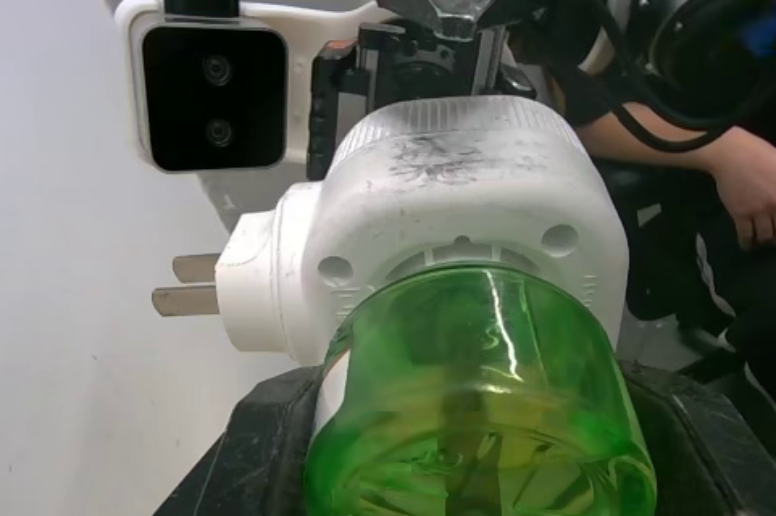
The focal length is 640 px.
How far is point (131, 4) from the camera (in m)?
0.165
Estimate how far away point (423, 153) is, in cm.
10.4
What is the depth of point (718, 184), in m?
0.812
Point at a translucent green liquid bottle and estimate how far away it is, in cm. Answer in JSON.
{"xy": [481, 479], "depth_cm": 7.2}
